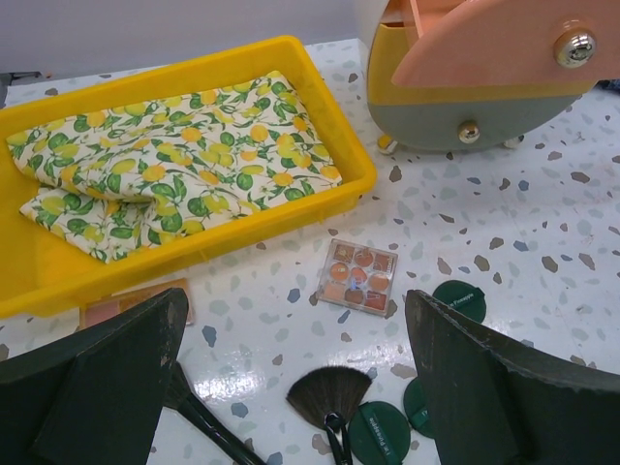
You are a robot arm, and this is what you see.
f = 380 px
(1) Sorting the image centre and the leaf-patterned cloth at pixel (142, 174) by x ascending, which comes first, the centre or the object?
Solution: The object.
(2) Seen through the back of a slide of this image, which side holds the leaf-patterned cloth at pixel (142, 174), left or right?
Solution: Right.
